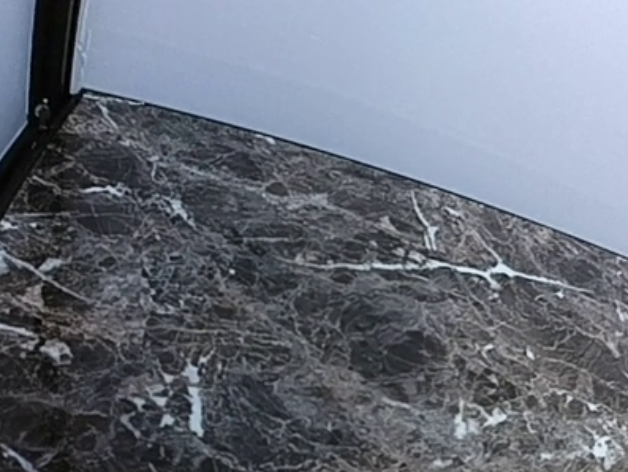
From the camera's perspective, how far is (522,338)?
1.190 feet

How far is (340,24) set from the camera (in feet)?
1.346

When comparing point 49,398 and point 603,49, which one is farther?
point 603,49

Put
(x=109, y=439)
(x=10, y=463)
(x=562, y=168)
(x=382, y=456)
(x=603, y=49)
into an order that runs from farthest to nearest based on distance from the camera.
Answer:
(x=562, y=168) > (x=603, y=49) > (x=382, y=456) > (x=109, y=439) > (x=10, y=463)

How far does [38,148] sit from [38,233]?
0.294 feet

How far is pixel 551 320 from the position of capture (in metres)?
0.391

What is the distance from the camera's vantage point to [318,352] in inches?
11.51

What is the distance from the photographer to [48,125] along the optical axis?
1.313 ft

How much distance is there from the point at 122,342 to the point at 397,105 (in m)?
0.310

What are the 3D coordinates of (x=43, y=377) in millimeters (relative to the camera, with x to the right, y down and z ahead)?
(-125, 63, 223)

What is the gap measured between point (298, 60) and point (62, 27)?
0.636 feet

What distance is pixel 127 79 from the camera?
1.431ft

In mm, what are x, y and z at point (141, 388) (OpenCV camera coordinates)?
(-81, 70, 238)

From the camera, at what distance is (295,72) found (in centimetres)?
43.7

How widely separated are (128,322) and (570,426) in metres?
0.279

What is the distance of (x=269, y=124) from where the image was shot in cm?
46.8

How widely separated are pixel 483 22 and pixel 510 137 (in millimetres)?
114

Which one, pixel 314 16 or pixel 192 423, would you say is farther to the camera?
pixel 314 16

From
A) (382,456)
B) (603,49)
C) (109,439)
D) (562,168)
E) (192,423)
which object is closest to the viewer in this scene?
(109,439)

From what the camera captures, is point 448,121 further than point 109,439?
Yes

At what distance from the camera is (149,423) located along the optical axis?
227 mm

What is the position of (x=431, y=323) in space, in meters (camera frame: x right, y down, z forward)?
(0.075, 0.056, 0.340)

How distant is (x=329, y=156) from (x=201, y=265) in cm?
17.8
